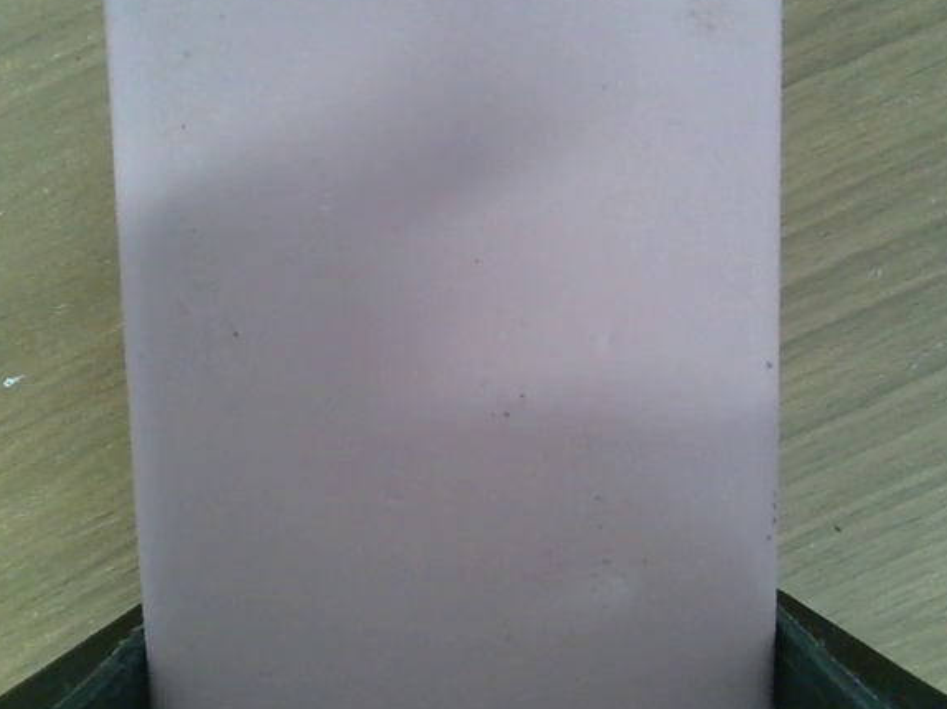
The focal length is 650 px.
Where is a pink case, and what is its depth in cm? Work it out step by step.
Pixel: (451, 236)
Edges: (131, 384), (776, 384)
Size in the image = 776 - 131 = 645 px
Real size ~ 6.7 cm
Depth = focal length * real size / size in the image = 650 * 6.7 / 645 = 6.8 cm
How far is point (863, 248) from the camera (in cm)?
9.4
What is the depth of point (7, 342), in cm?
9.5
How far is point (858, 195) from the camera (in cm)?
9.4
